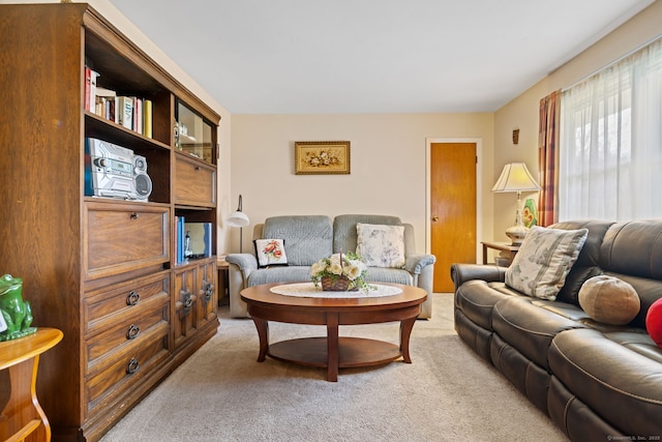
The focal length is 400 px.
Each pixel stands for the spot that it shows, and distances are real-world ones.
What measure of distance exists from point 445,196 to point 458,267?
6.92ft

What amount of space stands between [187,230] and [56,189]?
4.97 feet

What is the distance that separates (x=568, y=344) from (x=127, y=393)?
2001 mm

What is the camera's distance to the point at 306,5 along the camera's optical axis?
251 cm

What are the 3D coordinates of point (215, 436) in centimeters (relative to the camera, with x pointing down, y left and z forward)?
(93, 50, 172)

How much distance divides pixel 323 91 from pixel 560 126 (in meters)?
2.28

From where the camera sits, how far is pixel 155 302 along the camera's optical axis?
2238 millimetres

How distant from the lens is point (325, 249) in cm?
456

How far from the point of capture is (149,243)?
219 centimetres

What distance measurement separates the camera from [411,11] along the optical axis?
8.49ft

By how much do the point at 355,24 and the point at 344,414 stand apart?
2.44 meters

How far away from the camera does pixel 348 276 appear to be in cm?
264

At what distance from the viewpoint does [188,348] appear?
8.86ft

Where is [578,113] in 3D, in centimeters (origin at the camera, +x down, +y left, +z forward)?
(-89, -206, 331)

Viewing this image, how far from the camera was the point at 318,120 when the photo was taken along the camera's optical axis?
5051mm

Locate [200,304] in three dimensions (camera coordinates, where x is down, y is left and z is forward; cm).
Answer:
(62, 97, 295)

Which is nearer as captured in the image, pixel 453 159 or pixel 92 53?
pixel 92 53

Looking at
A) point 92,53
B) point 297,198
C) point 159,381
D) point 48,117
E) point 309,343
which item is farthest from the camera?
point 297,198

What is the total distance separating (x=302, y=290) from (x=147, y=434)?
1.25 meters

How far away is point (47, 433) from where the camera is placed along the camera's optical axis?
4.63 ft

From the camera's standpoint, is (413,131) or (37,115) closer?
(37,115)

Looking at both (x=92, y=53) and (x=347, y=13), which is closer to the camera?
(x=92, y=53)

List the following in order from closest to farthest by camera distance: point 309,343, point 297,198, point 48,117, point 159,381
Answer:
1. point 48,117
2. point 159,381
3. point 309,343
4. point 297,198
